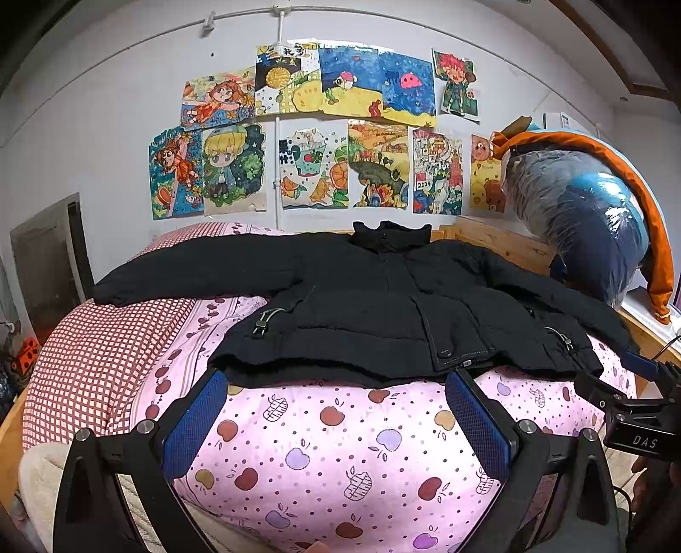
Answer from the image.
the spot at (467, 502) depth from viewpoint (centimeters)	14
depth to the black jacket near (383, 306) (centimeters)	28
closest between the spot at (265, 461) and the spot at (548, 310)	spot at (265, 461)
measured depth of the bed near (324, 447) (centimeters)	17
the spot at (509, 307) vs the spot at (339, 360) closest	spot at (339, 360)
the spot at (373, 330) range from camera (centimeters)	25
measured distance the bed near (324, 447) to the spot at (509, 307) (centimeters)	27
